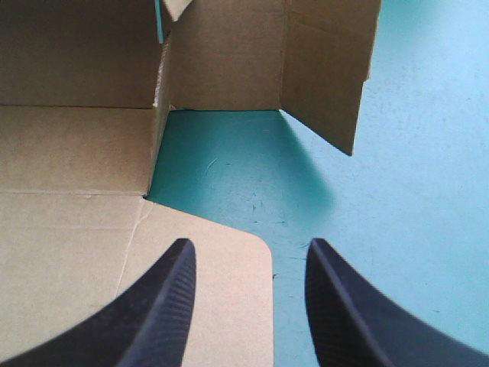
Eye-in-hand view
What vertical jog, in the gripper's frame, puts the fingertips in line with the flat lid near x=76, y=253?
7.5 cm down

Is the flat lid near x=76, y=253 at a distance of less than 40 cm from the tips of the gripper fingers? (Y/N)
Y

